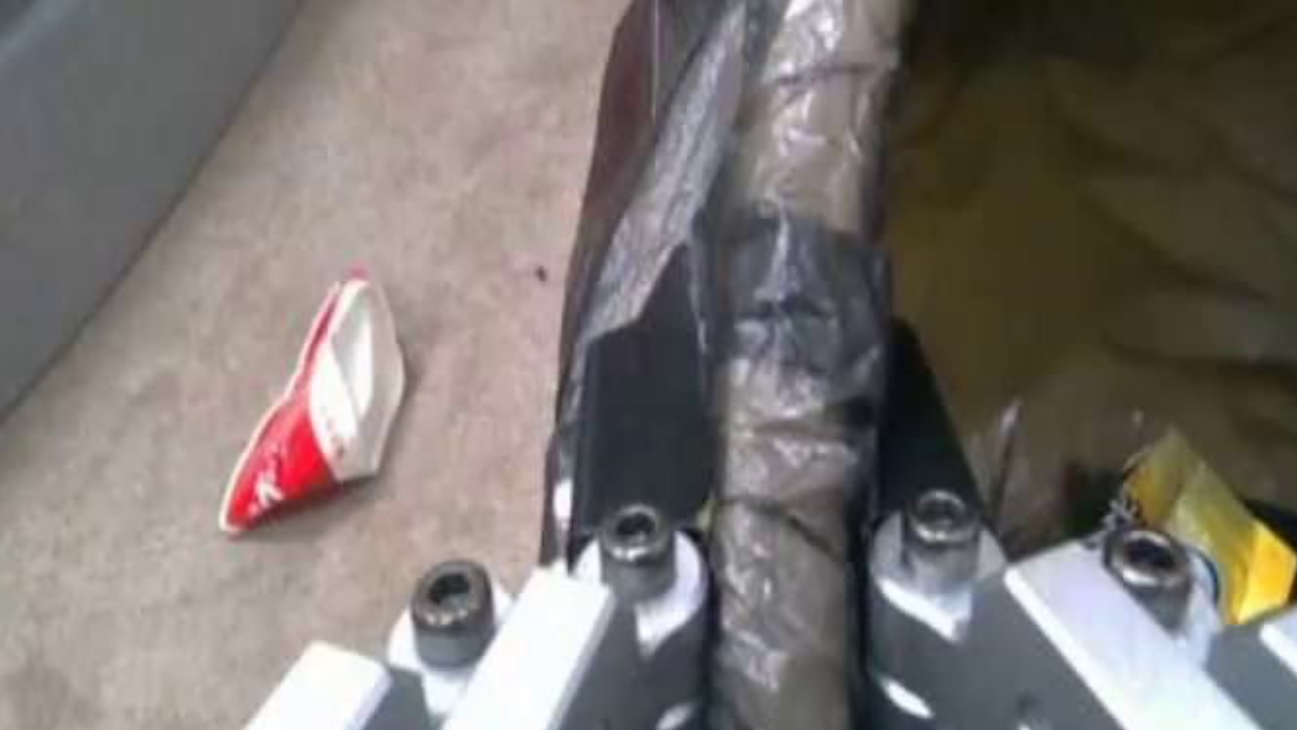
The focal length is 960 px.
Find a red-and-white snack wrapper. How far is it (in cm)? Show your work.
Pixel: (320, 406)
Edge pixels: (279, 396), (382, 451)
Apparent size = √((382 − 279)² + (451 − 396)²) = 117 px
Physical size ≈ 7.2 cm
Distance from the camera = focal length × physical size ÷ apparent size = 960 × 7.2 ÷ 117 = 59.1 cm
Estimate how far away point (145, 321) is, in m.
0.71
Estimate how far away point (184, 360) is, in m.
0.69
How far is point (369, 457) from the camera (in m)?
0.63
